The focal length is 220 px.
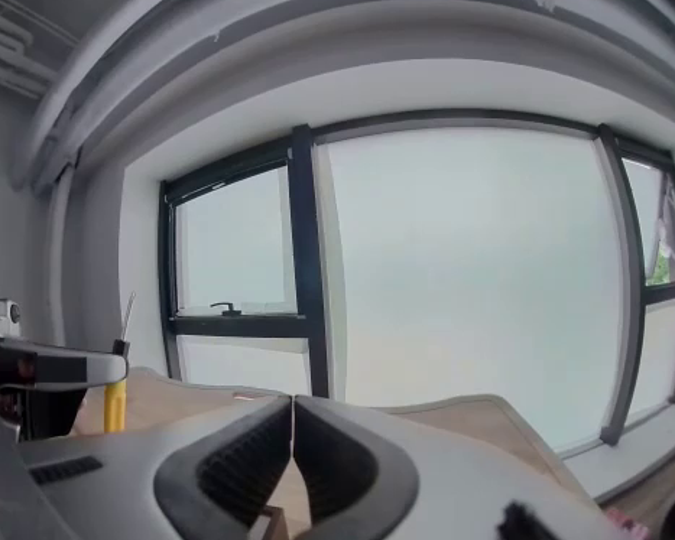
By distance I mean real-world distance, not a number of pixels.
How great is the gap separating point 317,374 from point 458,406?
0.552 meters

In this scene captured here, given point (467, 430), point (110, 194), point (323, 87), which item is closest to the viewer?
point (467, 430)

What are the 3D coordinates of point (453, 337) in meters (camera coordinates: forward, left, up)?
(0.865, -0.491, -0.269)

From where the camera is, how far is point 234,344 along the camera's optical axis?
38.66 inches

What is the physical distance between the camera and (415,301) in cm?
89.9

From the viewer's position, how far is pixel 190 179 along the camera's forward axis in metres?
1.051

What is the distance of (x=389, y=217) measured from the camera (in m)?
0.937

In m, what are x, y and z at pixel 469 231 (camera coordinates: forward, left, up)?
(0.881, -0.554, 0.164)

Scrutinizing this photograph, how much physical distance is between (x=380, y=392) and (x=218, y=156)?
56.63 inches

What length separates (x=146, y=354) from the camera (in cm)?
84.2

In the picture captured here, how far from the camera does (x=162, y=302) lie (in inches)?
39.20

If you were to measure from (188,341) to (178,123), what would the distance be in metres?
1.173

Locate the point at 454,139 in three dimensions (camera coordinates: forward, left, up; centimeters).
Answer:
(90.8, -55.2, 59.6)

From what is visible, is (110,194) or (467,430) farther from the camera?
(110,194)

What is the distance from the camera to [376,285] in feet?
3.048

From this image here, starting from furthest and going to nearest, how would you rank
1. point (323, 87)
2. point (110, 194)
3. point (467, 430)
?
1. point (110, 194)
2. point (323, 87)
3. point (467, 430)

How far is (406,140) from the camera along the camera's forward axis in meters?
0.943

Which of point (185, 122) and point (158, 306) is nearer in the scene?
point (185, 122)

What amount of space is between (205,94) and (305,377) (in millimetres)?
1389

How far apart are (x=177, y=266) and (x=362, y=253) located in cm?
105.7

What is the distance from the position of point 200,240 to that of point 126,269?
43.7cm

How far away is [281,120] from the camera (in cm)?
86.3
